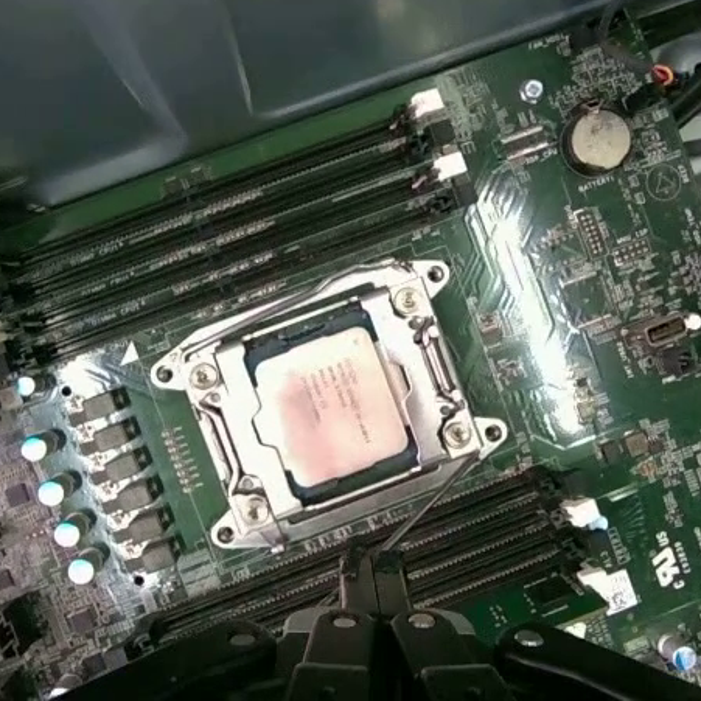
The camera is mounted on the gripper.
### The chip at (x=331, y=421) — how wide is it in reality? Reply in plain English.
4.4 cm or so.

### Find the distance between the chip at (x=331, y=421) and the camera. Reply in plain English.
19.5 cm.

